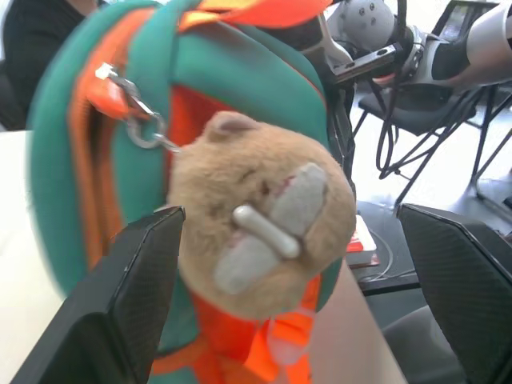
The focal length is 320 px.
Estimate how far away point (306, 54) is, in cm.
20.6
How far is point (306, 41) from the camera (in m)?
0.20
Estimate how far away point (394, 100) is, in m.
0.33
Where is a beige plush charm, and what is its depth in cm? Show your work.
Pixel: (266, 196)
Edge pixels: (188, 285), (316, 142)
Size in the image = sqrt((316 - 188)^2 + (285 - 142)^2) = 192 px
Actual size: about 6.9 cm
Depth = focal length * actual size / size in the image = 320 * 6.9 / 192 = 11.5 cm
